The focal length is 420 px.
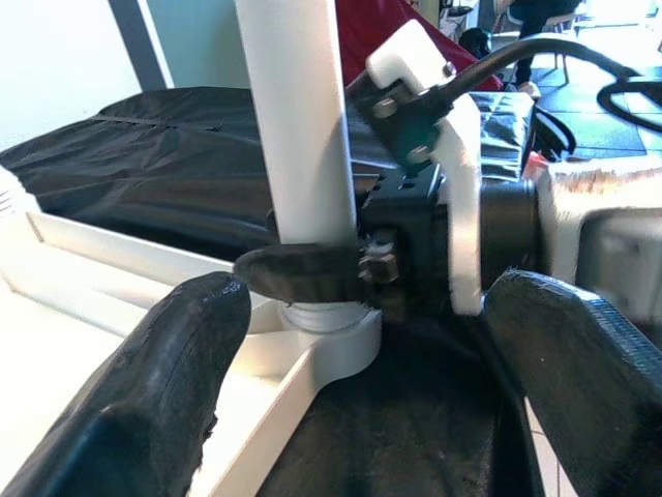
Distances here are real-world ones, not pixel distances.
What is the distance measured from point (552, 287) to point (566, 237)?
0.070 metres

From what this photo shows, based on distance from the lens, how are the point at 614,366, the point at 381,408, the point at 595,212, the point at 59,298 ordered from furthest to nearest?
the point at 59,298 > the point at 381,408 > the point at 595,212 > the point at 614,366

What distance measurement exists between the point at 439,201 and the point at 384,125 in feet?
0.115

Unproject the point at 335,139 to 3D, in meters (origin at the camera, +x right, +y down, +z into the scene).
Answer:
(0.001, -0.041, 0.161)

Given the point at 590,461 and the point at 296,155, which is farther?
the point at 296,155

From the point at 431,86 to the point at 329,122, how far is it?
4.0 cm

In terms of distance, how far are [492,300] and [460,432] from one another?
0.099 meters

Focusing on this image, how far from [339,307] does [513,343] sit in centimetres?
10.0

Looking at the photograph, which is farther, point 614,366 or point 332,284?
point 332,284

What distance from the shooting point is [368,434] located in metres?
0.177

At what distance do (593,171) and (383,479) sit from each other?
13.4cm

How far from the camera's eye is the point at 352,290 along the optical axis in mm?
174

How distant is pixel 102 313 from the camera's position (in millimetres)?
251

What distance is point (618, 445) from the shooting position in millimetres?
62

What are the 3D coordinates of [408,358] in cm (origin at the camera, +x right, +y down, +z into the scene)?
(3.6, 5.4, 20.5)

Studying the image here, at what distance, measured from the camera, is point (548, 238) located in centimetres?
14.3

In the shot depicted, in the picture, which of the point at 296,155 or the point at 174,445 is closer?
the point at 174,445

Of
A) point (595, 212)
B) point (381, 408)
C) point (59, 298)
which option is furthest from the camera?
point (59, 298)

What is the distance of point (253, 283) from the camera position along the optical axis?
191 millimetres

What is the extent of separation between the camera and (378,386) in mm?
195

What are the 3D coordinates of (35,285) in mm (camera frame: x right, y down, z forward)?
(-200, 25, 282)

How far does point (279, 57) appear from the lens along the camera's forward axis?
0.477 feet

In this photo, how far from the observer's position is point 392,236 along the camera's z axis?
0.160 metres
